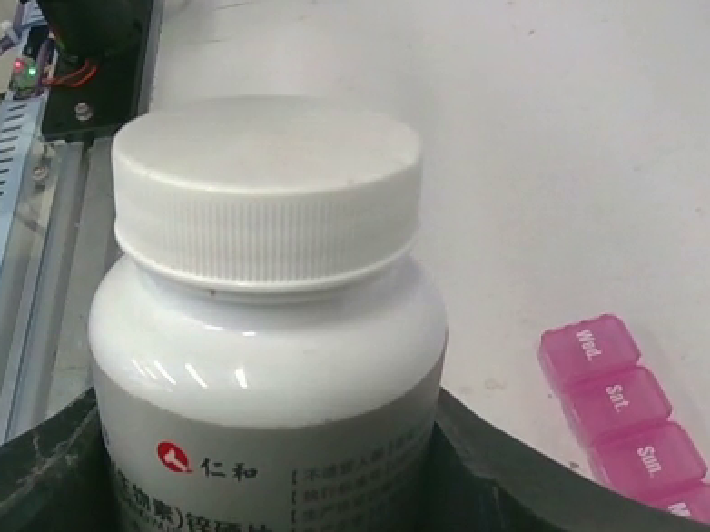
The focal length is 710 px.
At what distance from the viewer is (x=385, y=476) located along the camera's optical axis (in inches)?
3.66

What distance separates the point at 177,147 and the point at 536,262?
340mm

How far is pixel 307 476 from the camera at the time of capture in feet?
0.279

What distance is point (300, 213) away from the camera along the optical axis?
7.4 centimetres

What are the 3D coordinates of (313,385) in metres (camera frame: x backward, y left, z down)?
(-0.081, 0.005, 0.014)

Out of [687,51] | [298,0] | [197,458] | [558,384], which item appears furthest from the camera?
[298,0]

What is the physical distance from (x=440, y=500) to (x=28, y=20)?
608mm

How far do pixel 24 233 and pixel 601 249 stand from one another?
1.180 ft

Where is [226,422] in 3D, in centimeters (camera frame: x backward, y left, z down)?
(-8.0, 1.5, 1.8)

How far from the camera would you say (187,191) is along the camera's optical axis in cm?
7.4

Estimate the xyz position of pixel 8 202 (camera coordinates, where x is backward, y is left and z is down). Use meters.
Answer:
(-0.473, 0.243, -0.045)

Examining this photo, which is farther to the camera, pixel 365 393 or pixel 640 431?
pixel 640 431

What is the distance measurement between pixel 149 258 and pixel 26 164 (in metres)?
0.470

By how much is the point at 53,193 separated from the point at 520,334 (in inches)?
12.63

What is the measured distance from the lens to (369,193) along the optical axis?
0.077 meters

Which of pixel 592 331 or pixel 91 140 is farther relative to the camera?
pixel 91 140

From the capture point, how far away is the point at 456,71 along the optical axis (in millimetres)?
493

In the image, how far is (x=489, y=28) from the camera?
0.515 metres

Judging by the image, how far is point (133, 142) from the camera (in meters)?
0.084

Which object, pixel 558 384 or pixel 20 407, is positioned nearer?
pixel 558 384

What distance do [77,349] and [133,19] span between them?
0.281 metres

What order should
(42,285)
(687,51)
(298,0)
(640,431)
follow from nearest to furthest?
(640,431)
(42,285)
(687,51)
(298,0)

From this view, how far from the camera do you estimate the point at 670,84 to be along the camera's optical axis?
1.531 ft
